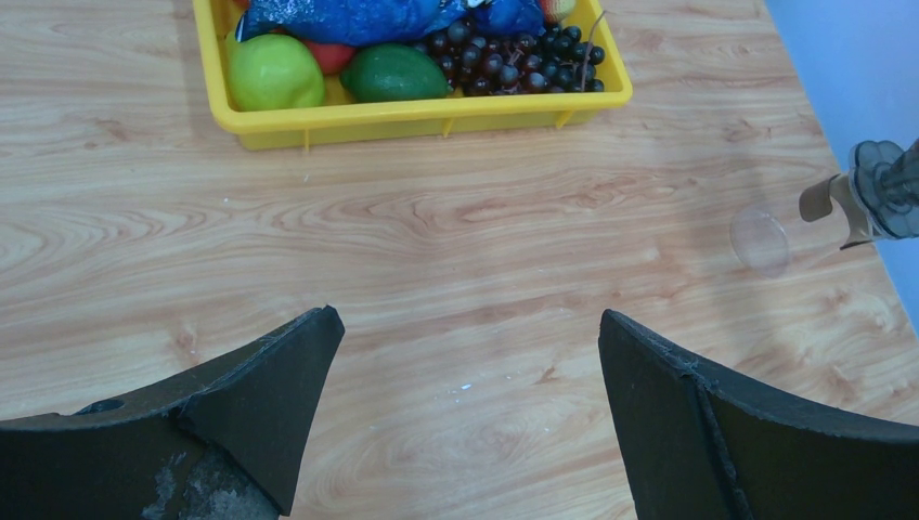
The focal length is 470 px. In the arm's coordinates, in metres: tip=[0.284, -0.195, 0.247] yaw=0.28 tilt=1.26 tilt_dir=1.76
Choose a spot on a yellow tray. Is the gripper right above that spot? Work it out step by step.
Yellow tray: pixel (342, 121)
Where the gripper would land: (376, 389)
Gap right in the picture ≈ -0.047 m
Gap up in the picture ≈ 0.190 m
Picture right, in the arm's axes = (cos(yaw), sin(yaw)) = (cos(0.28), sin(0.28)) = (0.961, 0.276)
Picture up, in the arm's axes = (-sin(yaw), cos(yaw)) = (-0.276, 0.961)
Move = gap right · picture right + gap up · picture up = -0.047 · (0.961, 0.276) + 0.190 · (-0.276, 0.961) = (-0.098, 0.170) m
Goal = tip + move = (0.284, -0.195) + (-0.098, 0.170) = (0.186, -0.025) m
Distance to move = √((-0.098)² + 0.170²) = 0.196 m
Lined up (within 0.02 m)? 0.196 ≥ 0.02, so no
